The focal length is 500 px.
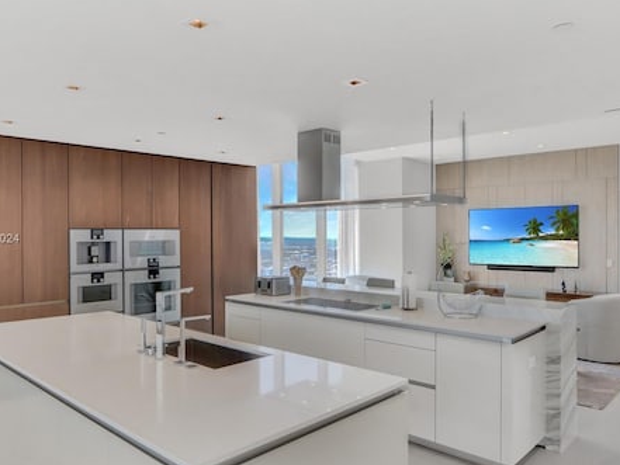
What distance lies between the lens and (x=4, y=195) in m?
4.34

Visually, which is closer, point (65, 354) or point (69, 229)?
point (65, 354)

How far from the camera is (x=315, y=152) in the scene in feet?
13.8

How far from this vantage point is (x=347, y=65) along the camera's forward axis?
104 inches

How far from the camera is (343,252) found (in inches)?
341

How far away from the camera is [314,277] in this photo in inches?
328

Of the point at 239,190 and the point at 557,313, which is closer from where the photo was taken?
the point at 557,313

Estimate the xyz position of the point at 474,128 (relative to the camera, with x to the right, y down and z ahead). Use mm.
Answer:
(1348, -854, 4190)

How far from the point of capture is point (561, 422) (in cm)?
335

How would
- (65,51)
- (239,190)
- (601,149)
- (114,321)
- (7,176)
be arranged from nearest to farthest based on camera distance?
(65,51) → (114,321) → (7,176) → (239,190) → (601,149)

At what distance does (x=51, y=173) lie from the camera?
15.2 ft

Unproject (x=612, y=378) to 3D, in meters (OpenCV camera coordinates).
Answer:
(2.95, 1.43, 5.00)

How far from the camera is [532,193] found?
28.1 feet

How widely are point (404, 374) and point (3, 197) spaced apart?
3.70 metres

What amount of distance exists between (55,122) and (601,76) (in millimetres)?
3760

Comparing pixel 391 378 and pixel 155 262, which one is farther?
pixel 155 262

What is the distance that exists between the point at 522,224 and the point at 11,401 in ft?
26.5

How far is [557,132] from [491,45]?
194 inches

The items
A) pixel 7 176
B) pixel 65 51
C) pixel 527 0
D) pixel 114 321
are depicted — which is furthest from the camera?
pixel 7 176

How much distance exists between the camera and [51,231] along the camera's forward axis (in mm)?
4626

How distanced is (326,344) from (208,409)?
226cm

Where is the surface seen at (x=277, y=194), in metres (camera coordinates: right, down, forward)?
(-0.50, -0.57, 7.56)

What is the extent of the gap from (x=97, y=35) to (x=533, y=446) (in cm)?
346
